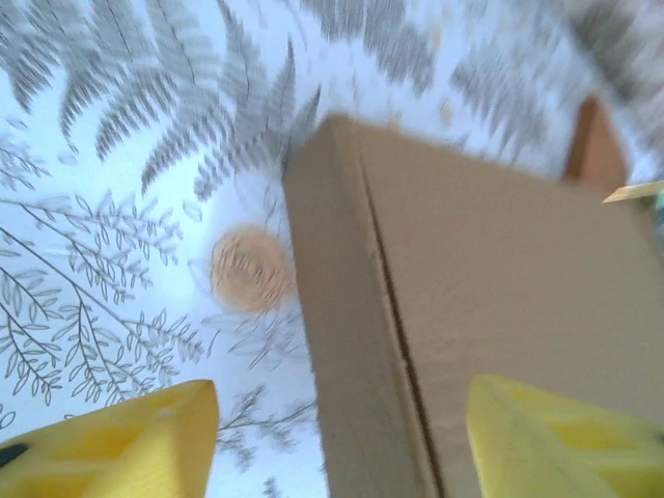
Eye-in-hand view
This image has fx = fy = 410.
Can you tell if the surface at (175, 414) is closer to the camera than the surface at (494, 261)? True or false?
True.

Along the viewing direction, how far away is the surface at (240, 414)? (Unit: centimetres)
~17.1 centimetres.

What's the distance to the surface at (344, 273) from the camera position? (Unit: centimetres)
~15.2 centimetres.

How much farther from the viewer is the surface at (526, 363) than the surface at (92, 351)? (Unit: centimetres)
~2.1 centimetres.

